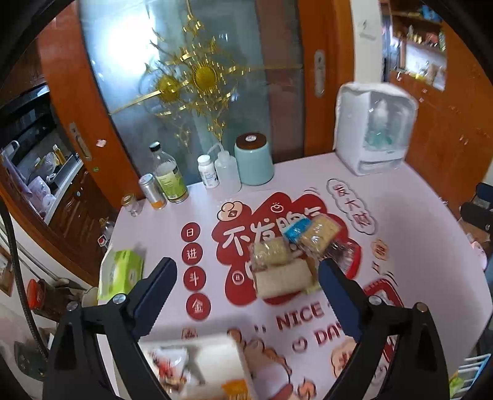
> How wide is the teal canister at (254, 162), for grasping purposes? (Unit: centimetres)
approximately 9.6cm
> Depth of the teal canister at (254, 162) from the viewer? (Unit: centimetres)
approximately 50.5cm
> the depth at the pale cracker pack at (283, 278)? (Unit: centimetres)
approximately 34.4cm
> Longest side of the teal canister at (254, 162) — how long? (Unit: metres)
approximately 0.157m
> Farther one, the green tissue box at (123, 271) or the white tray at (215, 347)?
the green tissue box
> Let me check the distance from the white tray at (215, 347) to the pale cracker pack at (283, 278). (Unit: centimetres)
approximately 19.0cm
